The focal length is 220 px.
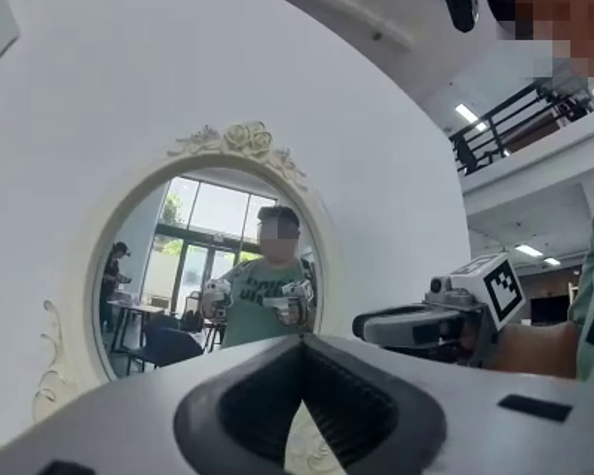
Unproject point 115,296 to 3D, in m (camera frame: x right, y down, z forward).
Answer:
(-0.344, 0.115, 0.351)

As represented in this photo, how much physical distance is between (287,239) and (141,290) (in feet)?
1.048

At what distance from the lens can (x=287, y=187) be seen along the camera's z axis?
48.3cm

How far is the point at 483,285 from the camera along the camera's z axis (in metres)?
0.193

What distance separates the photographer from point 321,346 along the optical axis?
0.092 meters

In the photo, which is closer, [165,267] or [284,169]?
[165,267]

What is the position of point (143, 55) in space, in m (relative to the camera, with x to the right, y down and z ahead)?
(-0.415, -0.486, 0.425)

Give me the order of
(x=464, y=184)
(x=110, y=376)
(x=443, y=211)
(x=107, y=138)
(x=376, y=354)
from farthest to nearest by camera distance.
(x=464, y=184)
(x=443, y=211)
(x=107, y=138)
(x=110, y=376)
(x=376, y=354)

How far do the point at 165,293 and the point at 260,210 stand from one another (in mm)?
265

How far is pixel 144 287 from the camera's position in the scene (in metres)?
0.382

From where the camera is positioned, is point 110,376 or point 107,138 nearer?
point 110,376

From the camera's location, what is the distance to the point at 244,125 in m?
0.444

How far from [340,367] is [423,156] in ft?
3.077

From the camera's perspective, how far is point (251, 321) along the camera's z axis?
44.7cm

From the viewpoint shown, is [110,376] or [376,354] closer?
[376,354]

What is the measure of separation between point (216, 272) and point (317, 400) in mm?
394

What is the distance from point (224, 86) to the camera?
19.41 inches

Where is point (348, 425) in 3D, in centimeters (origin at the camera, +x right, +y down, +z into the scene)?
(2.0, 7.3, 7.2)

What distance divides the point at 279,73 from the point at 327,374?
743 mm

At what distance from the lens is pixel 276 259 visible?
1.612 feet

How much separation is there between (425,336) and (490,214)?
10.832ft

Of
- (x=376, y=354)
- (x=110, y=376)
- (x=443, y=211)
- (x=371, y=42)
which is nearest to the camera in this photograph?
(x=376, y=354)

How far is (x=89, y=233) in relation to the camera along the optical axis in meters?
0.314
